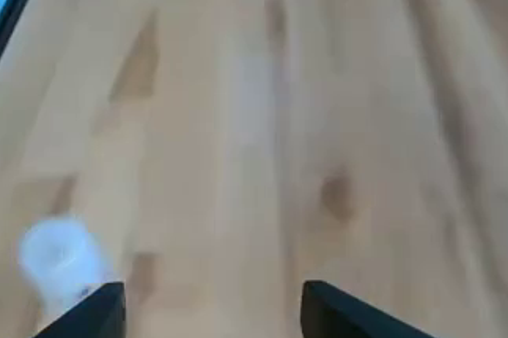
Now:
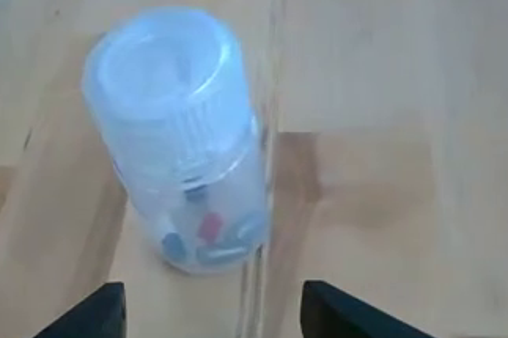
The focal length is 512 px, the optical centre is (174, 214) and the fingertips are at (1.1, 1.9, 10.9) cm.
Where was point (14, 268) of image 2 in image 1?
out of view
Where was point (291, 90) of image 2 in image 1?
[141, 226]
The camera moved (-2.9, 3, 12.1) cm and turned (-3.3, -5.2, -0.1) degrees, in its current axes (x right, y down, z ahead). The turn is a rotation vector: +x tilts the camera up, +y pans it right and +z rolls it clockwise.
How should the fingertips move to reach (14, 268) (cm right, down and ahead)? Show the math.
In image 1: out of view, so can't triangulate
Depth by eye ~ 14.9 cm
Right of the camera = (x - centre x) * depth / focal length = (14 - 174) * 14.9 / 512 = -4.7 cm
Down from the camera = (y - centre y) * depth / focal length = (268 - 214) * 14.9 / 512 = 1.6 cm
From the fingertips = (right, down, depth) - fingertips = (-4.7, 1.6, 14.9) - (1.1, 1.9, 10.9) = (-5.8, -0.3, 4.0) cm
Between the fingers? no
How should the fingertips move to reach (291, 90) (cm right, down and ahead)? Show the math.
In image 1: (141, 226)
Lens distortion: small
Without the rotation = (141, 226) rotated by (3.3, 5.2, 0.1) degrees = (188, 196)
Disparity in y = 196 - 90 = 106 px
Pixels from centre = 196 - 214 = -18 px
Depth = (focal length * move down - pixels from centre * move ahead) / disparity = (512 * 3 - (-18) * 12.1) / 106 = (1536 - (-217.8)) / 106 = 1753.8 / 106 = 16.5 cm
Right of the camera = (x - centre x) * depth / focal length = (291 - 174) * 16.5 / 512 = 3.8 cm
Down from the camera = (y - centre y) * depth / focal length = (90 - 214) * 16.5 / 512 = -4.0 cm
From the fingertips = (right, down, depth) - fingertips = (3.8, -4.0, 16.5) - (1.1, 1.9, 10.9) = (2.7, -5.9, 5.6) cm
Between the fingers? no
